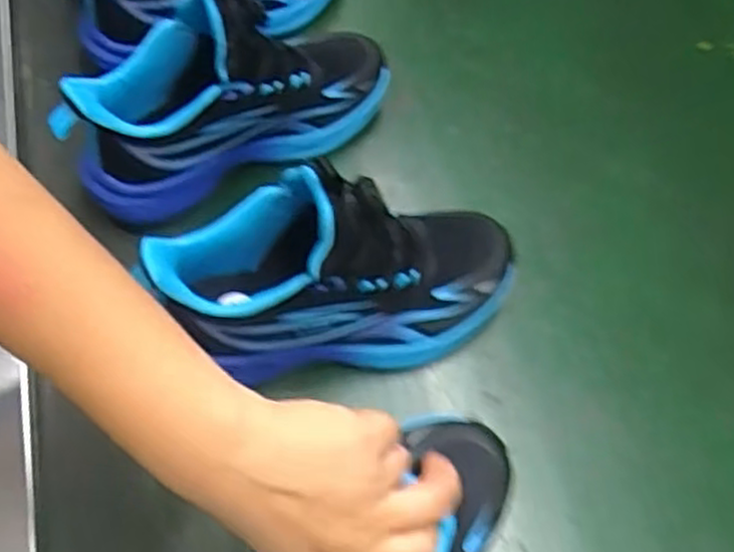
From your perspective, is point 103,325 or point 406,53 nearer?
point 103,325

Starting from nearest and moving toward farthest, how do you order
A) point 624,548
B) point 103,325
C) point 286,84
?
1. point 103,325
2. point 624,548
3. point 286,84

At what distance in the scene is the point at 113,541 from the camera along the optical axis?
439 mm

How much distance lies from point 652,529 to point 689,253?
0.661 ft

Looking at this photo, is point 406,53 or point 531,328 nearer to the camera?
point 531,328

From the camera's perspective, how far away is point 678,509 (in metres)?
0.472

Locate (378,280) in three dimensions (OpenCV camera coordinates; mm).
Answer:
(6, 2, 434)

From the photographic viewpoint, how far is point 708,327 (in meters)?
0.529

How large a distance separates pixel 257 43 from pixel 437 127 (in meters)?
0.170

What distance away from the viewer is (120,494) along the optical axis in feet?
1.480

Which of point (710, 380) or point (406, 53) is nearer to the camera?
point (710, 380)

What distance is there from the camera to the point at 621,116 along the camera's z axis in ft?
1.984

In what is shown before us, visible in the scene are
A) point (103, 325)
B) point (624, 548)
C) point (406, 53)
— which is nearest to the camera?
point (103, 325)

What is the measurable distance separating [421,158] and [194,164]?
179mm

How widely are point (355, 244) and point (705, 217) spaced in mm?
318

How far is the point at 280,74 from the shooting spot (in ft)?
1.638

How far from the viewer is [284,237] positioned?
46.3cm

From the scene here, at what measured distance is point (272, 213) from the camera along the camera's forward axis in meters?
0.442

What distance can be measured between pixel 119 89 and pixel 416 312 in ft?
0.810

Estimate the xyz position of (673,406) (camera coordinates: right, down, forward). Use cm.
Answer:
(19.6, 8.4, 50.1)

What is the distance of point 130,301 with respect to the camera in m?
0.292

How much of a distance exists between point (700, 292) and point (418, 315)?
21.5cm

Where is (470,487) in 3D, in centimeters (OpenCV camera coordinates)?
(5.5, 11.4, 41.5)
